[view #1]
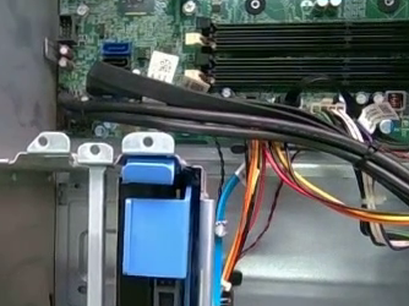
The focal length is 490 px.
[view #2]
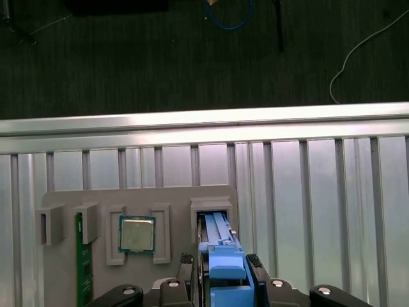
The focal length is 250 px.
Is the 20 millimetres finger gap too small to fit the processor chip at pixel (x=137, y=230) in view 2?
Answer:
yes
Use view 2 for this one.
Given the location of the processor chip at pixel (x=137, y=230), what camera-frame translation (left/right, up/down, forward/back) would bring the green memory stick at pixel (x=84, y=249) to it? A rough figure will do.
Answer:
right by 52 millimetres, up by 19 millimetres and forward by 3 millimetres
